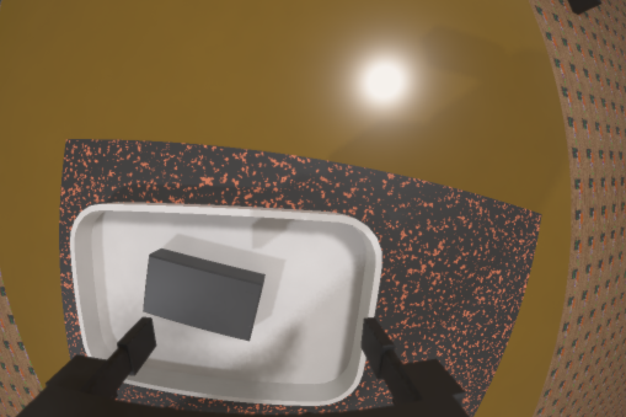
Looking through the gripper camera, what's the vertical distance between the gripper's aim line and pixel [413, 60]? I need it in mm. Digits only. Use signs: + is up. +167
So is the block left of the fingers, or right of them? left
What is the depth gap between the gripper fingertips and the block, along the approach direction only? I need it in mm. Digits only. 52
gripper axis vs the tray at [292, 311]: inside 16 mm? no
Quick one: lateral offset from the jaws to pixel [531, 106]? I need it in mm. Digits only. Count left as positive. -238
